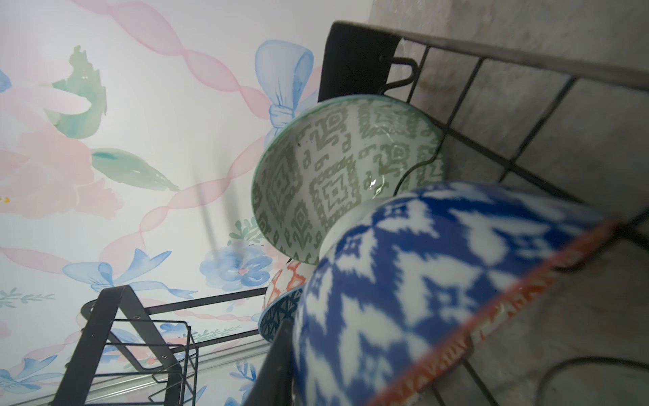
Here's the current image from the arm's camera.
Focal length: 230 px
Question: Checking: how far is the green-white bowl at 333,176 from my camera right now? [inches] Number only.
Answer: 6.9

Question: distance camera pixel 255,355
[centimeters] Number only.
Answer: 70.7

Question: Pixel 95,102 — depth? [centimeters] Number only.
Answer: 22.1

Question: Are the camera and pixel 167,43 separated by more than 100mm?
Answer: yes

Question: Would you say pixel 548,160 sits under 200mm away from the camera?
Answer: yes

